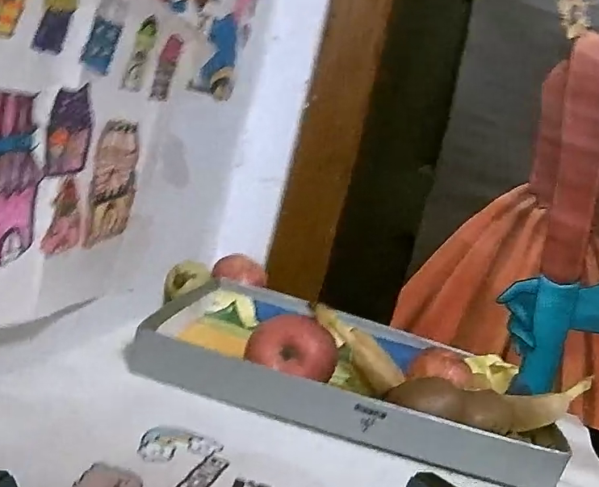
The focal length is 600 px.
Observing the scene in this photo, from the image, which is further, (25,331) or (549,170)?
(549,170)

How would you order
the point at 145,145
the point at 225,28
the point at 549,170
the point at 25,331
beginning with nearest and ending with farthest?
the point at 25,331 → the point at 145,145 → the point at 225,28 → the point at 549,170

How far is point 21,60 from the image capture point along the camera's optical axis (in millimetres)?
320

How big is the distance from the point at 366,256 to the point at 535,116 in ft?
1.207

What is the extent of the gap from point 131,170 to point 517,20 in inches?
28.35

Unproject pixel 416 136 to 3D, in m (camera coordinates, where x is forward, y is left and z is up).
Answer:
(0.946, -0.190, 0.175)

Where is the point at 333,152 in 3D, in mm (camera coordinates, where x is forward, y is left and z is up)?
(754, -44, 116)

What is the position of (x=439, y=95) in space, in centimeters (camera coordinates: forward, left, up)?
(93.4, -22.9, 24.1)

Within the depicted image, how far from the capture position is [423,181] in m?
0.951

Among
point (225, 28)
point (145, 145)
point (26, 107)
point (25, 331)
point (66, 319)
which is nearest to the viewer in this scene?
point (26, 107)

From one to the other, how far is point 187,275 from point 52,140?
0.296 metres

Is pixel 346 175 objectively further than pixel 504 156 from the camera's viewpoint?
No

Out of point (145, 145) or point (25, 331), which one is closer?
point (25, 331)

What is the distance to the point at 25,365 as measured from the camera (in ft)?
1.255

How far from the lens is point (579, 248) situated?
2.997 ft

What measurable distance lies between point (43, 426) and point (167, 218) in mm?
316

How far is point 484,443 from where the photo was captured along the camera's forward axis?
0.408m

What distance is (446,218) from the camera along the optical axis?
949 mm

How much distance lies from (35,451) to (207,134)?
429mm

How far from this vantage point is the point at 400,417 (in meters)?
0.413

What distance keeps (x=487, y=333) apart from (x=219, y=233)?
0.480 metres

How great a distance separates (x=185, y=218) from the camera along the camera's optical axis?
65.3 centimetres

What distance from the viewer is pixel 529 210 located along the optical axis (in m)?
0.924
